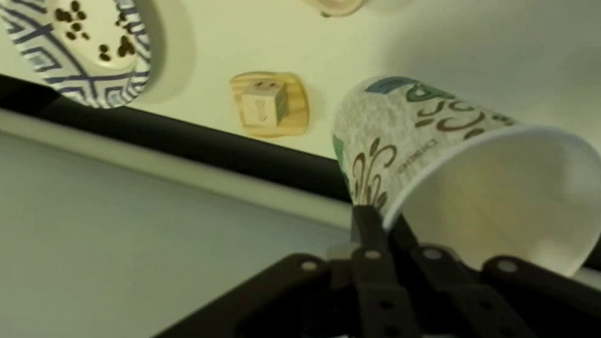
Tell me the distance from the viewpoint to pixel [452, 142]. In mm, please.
150 mm
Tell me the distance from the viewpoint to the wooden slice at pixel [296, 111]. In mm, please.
415 mm
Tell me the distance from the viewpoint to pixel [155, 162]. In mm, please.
524 mm
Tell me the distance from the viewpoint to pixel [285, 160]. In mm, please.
484 mm
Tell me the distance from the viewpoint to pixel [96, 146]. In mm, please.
538 mm
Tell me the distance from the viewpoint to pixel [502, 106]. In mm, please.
358 mm
